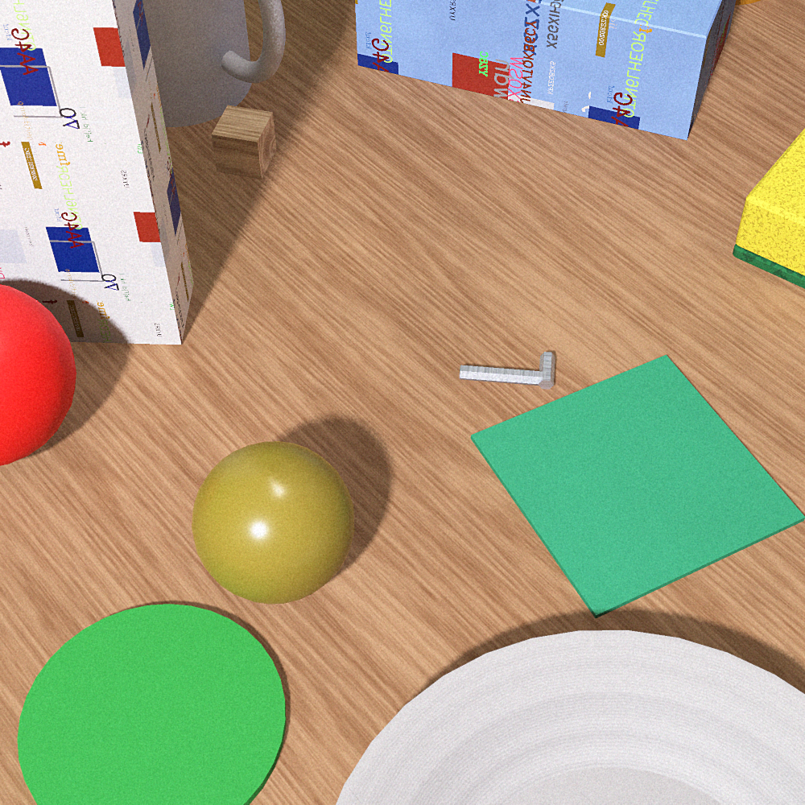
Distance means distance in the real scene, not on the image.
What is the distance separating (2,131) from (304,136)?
0.199 m

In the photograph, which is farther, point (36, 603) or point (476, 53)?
point (476, 53)

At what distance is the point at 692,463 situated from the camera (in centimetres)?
52.0

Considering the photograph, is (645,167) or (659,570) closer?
(659,570)

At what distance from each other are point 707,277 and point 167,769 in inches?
12.20

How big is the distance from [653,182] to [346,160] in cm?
14.4

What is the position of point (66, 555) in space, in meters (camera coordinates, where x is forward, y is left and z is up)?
(0.498, 0.124, -0.056)

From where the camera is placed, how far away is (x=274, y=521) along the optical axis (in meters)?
0.444

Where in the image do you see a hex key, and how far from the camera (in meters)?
(513,375), 0.546 meters

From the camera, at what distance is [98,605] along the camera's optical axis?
1.589 feet

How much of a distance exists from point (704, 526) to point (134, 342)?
0.244m

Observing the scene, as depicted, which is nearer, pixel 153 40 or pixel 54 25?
pixel 54 25

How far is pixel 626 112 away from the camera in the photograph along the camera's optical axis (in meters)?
0.647

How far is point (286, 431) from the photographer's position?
535 millimetres

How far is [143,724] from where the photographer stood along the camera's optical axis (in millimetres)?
450

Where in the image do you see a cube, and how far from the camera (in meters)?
(244,142), 0.617 meters

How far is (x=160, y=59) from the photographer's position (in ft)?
2.059

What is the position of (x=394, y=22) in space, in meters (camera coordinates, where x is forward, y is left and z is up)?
(0.659, 0.004, 0.185)

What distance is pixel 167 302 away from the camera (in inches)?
21.45
